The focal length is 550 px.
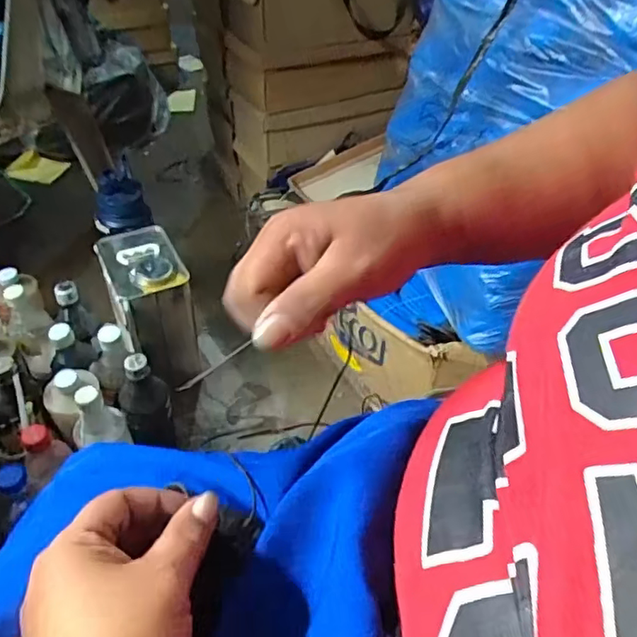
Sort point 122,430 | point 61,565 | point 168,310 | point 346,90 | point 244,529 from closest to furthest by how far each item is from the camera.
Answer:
point 61,565, point 244,529, point 122,430, point 168,310, point 346,90

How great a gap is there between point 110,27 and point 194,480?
1.656m

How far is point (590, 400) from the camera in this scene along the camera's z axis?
0.155 meters

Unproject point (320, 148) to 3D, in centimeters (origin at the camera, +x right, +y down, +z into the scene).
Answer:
(0.5, -35.7, 114.8)

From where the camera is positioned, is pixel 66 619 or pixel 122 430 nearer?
pixel 66 619

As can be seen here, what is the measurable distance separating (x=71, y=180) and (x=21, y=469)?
3.048ft

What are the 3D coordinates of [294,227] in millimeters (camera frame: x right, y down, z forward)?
(-12, -44, 264)

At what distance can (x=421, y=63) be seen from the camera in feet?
2.496

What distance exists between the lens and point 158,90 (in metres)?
1.650

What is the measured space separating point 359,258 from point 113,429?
574mm

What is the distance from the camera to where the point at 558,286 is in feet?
0.624

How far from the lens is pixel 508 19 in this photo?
1.946 ft

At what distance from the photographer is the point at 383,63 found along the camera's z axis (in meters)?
1.044

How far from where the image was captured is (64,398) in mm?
727

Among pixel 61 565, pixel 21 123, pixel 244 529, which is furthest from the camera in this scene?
pixel 21 123

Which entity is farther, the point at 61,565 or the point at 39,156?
the point at 39,156

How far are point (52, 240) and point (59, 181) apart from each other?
203mm

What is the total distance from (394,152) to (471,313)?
28.4 centimetres

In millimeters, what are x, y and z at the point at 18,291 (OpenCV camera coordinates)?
(-455, -41, 819)

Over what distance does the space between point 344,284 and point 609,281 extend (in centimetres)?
11.3

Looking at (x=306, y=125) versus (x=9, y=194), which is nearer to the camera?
(x=306, y=125)

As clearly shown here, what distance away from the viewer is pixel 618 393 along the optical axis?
0.151 metres

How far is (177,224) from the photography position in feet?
4.261
